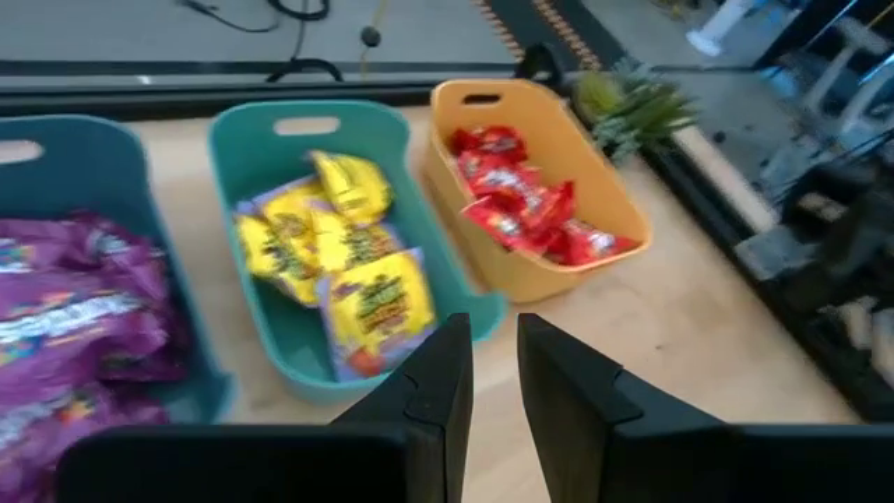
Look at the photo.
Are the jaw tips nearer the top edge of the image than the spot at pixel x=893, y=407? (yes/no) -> Yes.
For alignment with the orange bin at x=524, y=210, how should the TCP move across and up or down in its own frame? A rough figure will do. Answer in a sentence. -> Aligning the claw with the orange bin at x=524, y=210 in the tool frame takes 5cm right and 4cm down.
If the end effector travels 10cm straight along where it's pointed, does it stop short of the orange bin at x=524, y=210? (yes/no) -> Yes
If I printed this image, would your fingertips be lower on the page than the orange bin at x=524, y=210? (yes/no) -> Yes.
